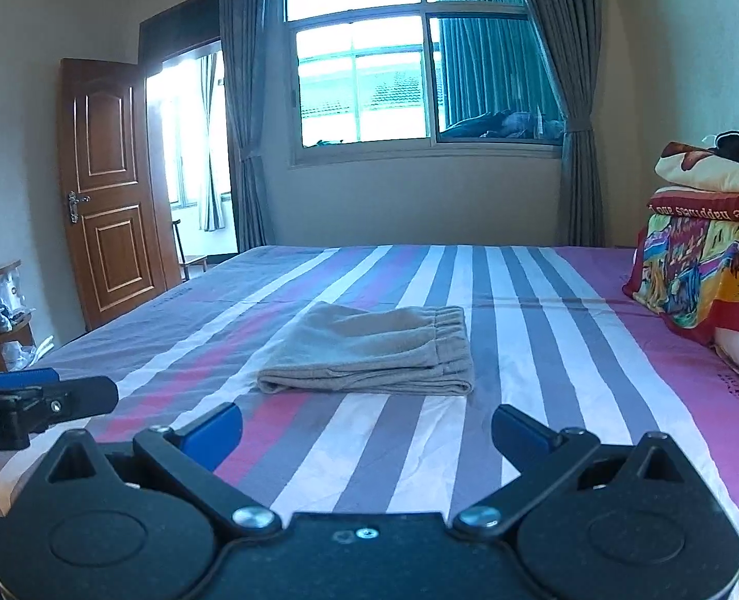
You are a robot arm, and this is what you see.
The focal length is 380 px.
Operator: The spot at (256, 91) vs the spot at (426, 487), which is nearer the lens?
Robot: the spot at (426, 487)
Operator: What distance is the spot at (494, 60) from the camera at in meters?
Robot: 2.08 metres
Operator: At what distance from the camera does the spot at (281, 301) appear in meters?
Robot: 0.95 metres
